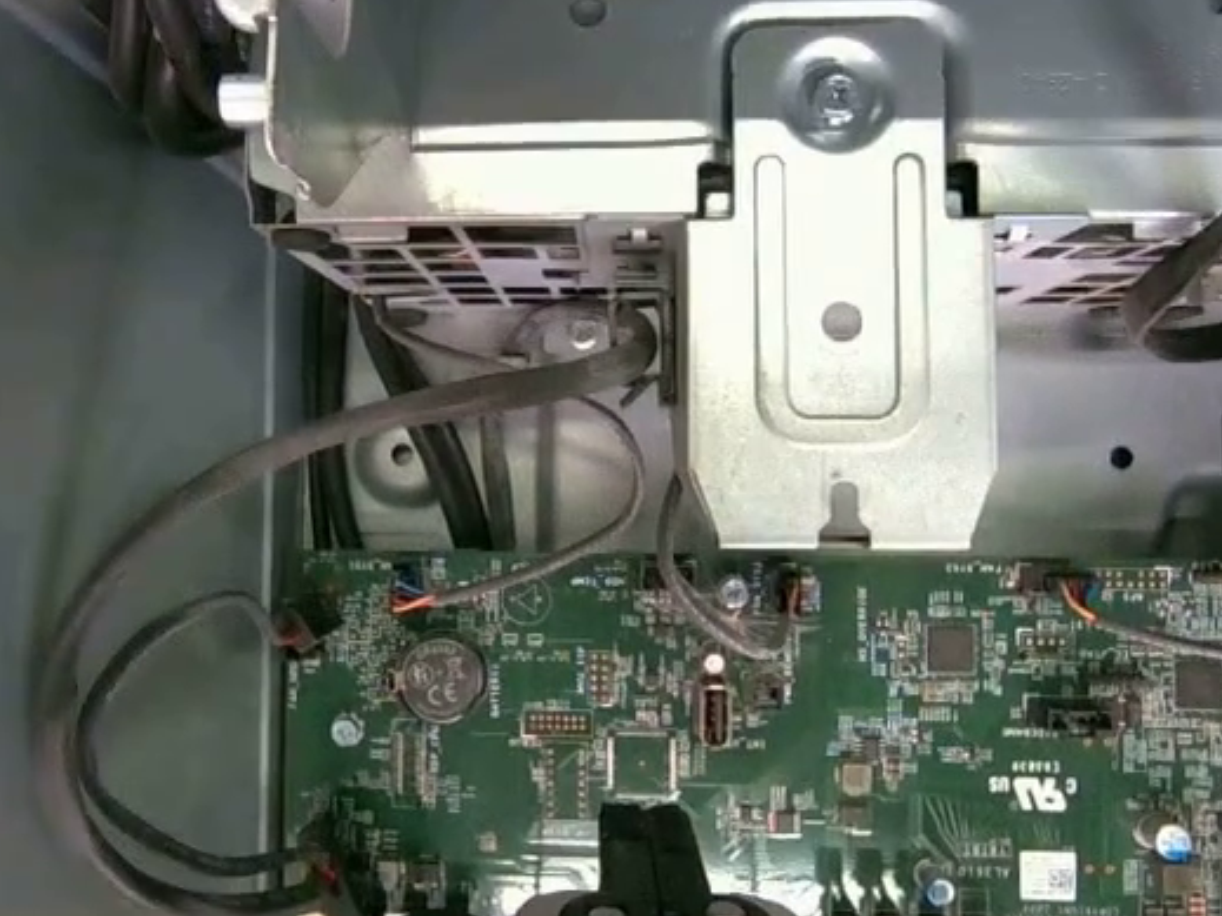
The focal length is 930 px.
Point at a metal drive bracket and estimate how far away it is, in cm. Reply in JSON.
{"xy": [839, 300], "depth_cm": 14.5}
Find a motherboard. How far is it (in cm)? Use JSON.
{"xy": [950, 754], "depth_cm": 22.1}
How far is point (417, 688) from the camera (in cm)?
22.3
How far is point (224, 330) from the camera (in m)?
0.204
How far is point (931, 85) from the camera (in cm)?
14.6
